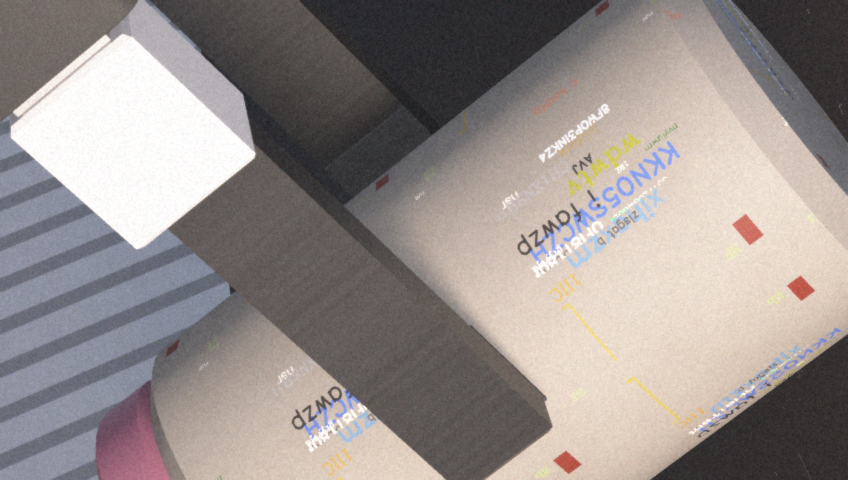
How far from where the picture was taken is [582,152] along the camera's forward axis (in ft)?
1.667

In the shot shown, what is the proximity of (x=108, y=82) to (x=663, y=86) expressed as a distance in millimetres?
115

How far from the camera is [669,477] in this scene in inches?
31.64

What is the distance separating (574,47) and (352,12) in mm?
366

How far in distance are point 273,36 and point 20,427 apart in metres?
1.632

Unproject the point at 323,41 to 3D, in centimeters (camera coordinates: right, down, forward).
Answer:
(-2.0, -4.0, 55.7)

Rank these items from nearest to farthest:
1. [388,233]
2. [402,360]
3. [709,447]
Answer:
[402,360] < [388,233] < [709,447]

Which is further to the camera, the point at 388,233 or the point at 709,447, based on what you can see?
the point at 709,447

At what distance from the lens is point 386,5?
33.70 inches

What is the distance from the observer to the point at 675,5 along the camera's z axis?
513mm

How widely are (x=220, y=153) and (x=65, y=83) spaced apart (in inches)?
1.10

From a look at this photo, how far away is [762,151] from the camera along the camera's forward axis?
1.630ft

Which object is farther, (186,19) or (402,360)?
(186,19)

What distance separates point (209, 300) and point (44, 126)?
5.944ft

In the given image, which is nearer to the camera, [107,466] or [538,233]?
[538,233]

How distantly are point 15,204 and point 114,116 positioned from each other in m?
1.924

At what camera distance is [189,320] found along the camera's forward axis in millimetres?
2231

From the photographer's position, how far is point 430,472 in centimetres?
51.8

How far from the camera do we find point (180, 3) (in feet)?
1.796

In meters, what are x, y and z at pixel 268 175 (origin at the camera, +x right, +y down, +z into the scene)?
(-0.026, -0.011, 0.464)

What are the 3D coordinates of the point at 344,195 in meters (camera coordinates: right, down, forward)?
(-0.027, -0.015, 0.955)

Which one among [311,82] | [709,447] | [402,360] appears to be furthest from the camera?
[709,447]

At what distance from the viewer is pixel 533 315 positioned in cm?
50.9
